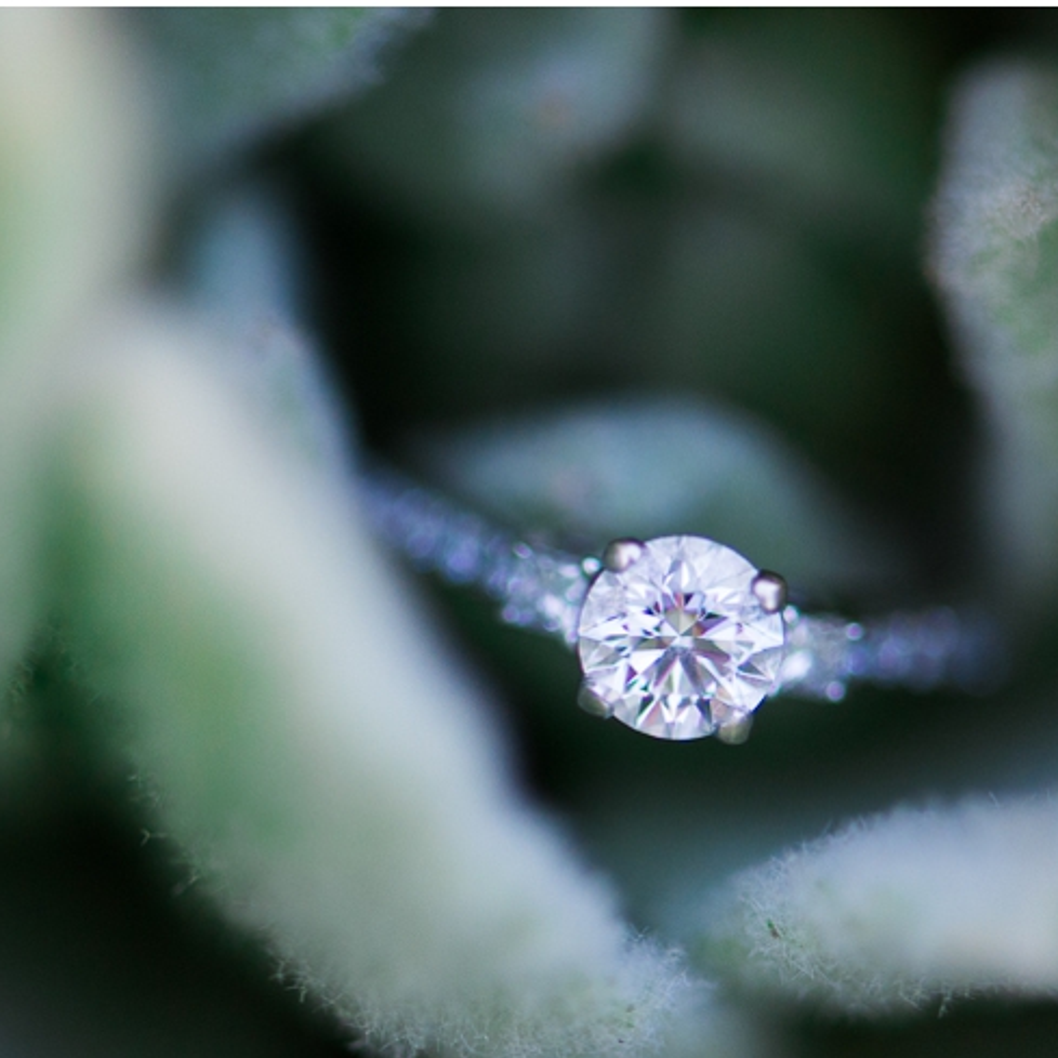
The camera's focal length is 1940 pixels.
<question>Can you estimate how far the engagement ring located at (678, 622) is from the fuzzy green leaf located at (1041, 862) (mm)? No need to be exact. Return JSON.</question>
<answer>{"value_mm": 13}</answer>
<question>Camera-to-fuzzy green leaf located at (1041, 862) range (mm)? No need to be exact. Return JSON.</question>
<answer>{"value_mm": 52}</answer>
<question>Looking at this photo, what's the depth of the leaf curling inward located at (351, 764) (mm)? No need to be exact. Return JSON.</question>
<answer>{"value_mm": 50}</answer>
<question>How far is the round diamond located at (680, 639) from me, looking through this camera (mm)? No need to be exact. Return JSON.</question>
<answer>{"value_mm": 58}</answer>
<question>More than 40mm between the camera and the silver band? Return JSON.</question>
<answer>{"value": true}</answer>
